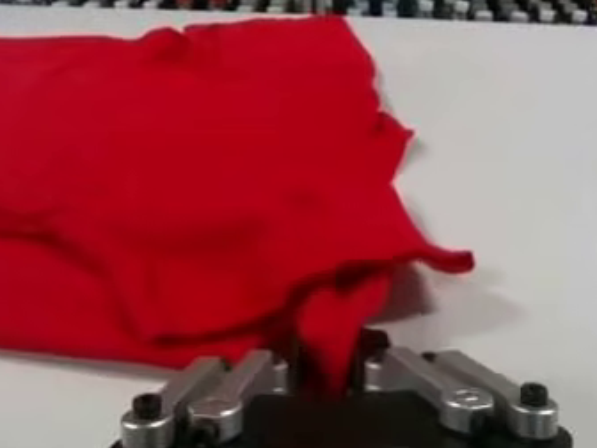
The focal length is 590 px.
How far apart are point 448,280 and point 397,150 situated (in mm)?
113

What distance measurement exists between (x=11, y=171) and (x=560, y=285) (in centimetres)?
28.9

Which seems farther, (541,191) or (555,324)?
(541,191)

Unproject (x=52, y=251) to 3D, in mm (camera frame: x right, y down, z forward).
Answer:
(-113, 13, 279)

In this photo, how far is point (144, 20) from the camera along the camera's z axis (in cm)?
56.1

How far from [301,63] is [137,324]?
284 millimetres

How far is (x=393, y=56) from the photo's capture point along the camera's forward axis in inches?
19.02

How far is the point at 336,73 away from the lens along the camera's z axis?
1.442 feet

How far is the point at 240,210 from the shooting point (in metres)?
0.289

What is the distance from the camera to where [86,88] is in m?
0.429

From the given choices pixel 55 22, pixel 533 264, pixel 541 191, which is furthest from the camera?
pixel 55 22

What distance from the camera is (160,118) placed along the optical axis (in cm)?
38.7

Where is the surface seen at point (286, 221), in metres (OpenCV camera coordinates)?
(-0.005, -0.001, 0.278)

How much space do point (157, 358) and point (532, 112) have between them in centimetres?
30.1

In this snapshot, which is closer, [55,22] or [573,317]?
[573,317]

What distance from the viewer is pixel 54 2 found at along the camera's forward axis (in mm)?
1423

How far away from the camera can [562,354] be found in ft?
0.723

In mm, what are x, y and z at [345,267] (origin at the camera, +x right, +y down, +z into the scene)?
(20, 18, 247)

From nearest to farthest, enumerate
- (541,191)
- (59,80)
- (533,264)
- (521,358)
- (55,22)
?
(521,358) < (533,264) < (541,191) < (59,80) < (55,22)

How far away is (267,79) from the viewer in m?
0.435

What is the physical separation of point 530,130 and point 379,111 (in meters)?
0.099

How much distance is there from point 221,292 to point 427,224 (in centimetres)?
11.0

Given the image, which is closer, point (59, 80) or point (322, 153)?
point (322, 153)
